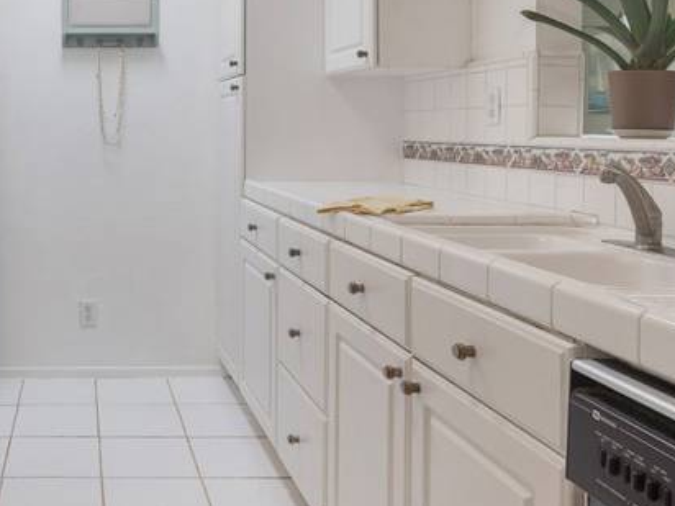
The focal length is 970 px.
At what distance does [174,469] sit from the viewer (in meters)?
3.15

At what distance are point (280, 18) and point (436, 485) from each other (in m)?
2.32

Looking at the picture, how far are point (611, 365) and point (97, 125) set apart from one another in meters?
3.40

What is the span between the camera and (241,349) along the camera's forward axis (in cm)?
372

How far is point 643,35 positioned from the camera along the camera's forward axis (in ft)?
6.65

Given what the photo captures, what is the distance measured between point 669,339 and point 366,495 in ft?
3.87

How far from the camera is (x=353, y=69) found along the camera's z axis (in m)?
3.27

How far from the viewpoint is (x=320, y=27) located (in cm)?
364

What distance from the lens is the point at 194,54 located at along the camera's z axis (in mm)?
4252

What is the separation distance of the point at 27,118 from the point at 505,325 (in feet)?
10.6

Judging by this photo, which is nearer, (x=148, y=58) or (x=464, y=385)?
(x=464, y=385)

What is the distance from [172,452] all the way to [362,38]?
5.05 feet

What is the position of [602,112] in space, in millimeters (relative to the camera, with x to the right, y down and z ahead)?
(715, -387, 2729)

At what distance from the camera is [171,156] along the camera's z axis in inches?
169

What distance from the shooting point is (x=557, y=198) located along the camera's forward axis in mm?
2489

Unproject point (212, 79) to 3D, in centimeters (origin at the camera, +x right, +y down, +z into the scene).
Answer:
(-56, -78, 427)

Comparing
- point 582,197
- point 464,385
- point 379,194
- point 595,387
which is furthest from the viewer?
point 379,194

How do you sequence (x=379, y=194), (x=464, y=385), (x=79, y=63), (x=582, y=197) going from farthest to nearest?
(x=79, y=63)
(x=379, y=194)
(x=582, y=197)
(x=464, y=385)

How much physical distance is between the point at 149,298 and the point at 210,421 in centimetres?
87

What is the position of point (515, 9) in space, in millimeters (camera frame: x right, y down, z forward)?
(486, -675, 2720)

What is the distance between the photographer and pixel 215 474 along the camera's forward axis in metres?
3.12

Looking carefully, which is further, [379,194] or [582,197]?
[379,194]

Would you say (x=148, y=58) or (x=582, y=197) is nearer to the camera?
(x=582, y=197)
